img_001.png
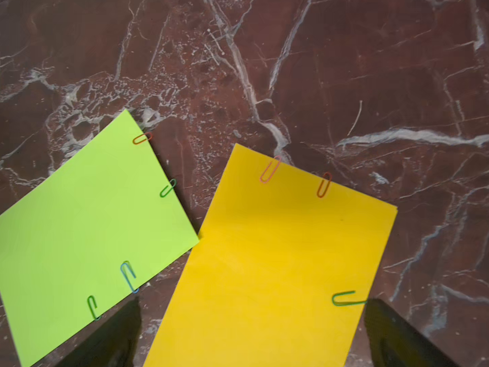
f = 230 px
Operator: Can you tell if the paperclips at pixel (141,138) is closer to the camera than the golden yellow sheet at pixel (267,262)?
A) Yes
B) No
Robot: B
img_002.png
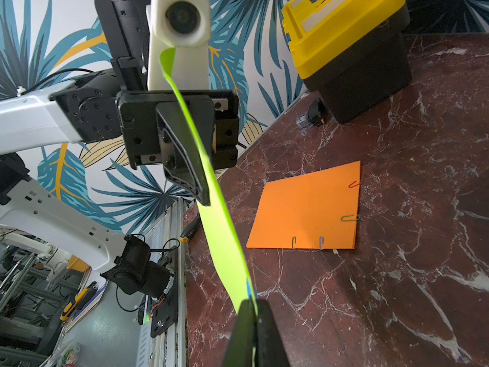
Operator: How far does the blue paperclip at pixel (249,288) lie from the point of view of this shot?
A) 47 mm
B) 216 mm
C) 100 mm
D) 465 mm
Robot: C
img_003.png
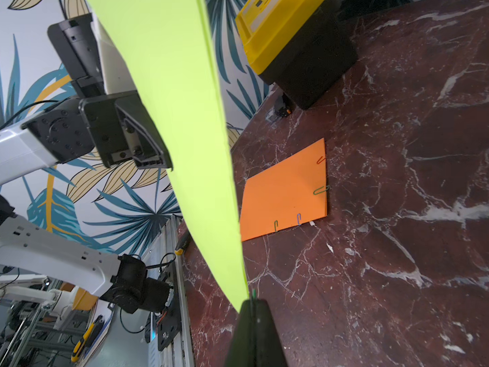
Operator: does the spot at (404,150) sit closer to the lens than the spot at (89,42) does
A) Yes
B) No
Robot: B
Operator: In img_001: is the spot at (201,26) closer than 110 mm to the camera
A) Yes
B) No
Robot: B
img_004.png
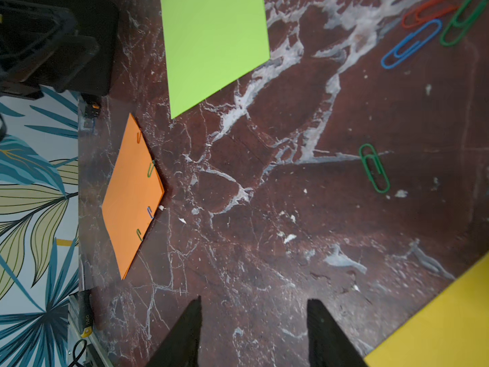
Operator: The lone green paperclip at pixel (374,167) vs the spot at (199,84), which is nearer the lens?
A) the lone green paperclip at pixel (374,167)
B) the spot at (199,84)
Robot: A
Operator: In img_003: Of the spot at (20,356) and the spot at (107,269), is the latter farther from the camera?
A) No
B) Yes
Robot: A
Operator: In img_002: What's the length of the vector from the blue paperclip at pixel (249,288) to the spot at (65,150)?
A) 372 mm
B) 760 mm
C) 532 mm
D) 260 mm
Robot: B
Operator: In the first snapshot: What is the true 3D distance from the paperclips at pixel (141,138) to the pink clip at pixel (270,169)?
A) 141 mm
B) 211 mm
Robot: A
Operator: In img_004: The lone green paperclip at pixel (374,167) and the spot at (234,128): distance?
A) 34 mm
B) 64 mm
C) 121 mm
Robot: C
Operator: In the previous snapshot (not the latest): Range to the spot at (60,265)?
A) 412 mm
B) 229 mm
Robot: A
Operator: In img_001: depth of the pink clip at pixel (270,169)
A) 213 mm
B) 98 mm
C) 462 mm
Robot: A
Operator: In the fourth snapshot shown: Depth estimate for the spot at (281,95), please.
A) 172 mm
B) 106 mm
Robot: A
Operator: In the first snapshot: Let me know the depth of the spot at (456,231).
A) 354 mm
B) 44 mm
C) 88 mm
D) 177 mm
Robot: D
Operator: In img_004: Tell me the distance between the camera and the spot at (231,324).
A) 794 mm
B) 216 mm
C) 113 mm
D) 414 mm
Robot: B
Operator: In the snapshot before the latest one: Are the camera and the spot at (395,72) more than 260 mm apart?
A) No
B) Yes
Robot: B
